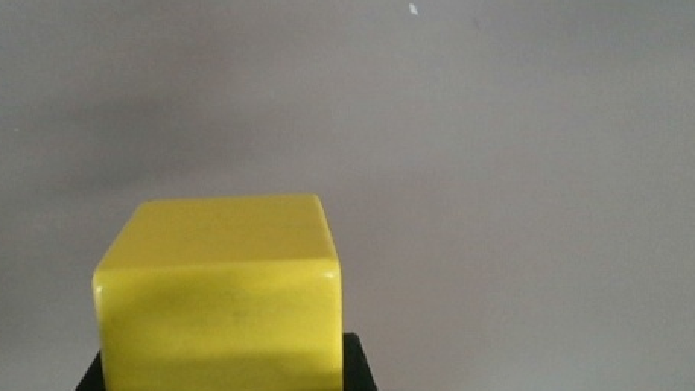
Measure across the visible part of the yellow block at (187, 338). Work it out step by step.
Real span: about 4.7 cm
Endpoints: (102, 342), (340, 331)
Span in the image = sqrt((340 - 102)^2 + (342 - 331)^2) = 238 px
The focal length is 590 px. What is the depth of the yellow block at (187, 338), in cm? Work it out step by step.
Distance = focal length * real span / span in the image = 590 * 4.7 / 238 = 11.7 cm
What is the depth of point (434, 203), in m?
0.402
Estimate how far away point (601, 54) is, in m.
0.359
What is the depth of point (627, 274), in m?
0.422
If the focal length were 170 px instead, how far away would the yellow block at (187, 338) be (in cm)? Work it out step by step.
Distance = focal length * real span / span in the image = 170 * 4.7 / 238 = 3.4 cm
